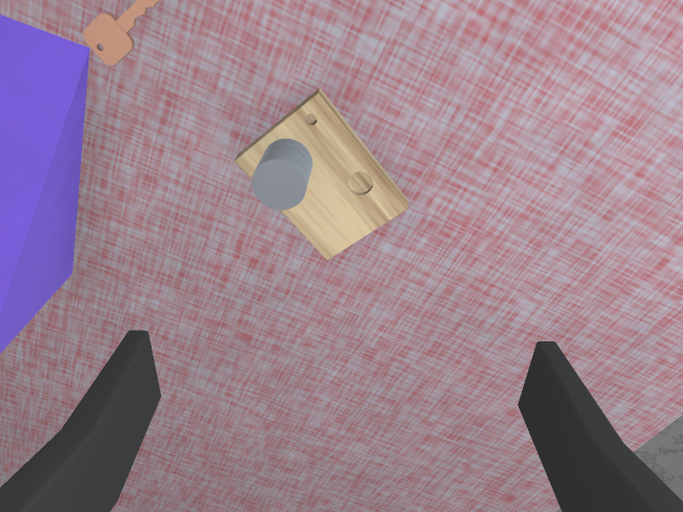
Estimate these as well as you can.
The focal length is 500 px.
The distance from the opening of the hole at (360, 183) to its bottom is 0.004m.
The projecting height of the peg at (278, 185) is 0.035m.
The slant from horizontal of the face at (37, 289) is 90 deg.
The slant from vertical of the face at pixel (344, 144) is 90 deg.
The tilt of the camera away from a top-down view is 33 deg.
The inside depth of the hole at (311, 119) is 0.008m.
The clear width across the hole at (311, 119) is 0.007m.
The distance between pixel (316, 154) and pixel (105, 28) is 0.142m.
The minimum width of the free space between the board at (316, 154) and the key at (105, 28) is 0.086m.
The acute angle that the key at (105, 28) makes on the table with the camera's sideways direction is 36 deg.
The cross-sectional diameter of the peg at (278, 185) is 0.032m.
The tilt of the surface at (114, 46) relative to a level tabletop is 0 deg.
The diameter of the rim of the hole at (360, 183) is 0.017m.
